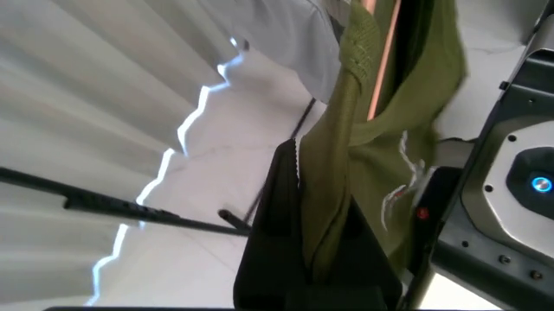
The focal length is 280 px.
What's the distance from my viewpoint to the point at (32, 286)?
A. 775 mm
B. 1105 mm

B

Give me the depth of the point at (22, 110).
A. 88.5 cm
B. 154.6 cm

A

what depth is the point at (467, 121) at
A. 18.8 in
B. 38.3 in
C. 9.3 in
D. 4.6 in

B

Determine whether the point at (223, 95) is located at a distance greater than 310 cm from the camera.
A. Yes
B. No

B

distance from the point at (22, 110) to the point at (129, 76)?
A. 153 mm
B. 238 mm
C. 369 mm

C

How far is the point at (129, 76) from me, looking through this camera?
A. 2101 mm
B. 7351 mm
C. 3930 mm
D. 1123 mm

D

